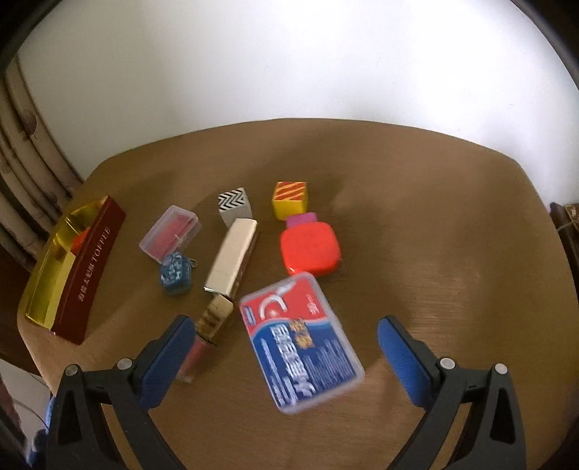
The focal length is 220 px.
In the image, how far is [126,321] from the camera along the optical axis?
215 mm

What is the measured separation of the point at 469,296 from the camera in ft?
0.628

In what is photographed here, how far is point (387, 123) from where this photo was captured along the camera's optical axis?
0.378 meters

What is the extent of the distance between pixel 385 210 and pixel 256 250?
17.2 centimetres

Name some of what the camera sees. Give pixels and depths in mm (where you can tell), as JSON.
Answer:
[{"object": "clear box", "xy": [170, 233]}, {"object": "gold tube", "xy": [232, 259], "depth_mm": 234}, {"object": "table", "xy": [434, 217], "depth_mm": 256}, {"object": "tin", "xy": [91, 268]}, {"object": "red-and-blue plastic case", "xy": [300, 344]}]

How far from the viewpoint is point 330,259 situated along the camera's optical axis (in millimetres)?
204

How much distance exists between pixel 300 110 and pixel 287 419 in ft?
1.574

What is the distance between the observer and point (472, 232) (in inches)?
9.27

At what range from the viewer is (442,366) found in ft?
0.194

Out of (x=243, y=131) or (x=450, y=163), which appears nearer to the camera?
(x=450, y=163)

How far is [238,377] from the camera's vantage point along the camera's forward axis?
18.2 centimetres

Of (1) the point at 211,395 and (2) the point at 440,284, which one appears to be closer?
(1) the point at 211,395

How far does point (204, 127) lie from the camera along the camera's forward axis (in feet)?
1.420

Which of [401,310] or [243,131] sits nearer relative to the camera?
[401,310]

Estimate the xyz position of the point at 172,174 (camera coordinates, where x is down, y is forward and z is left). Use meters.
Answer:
(-0.135, 0.363, 0.219)

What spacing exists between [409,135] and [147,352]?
502 millimetres

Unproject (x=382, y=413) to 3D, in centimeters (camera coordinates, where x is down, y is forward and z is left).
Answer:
(15.5, 14.8, -8.7)

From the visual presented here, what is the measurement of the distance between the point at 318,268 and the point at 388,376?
0.414 ft
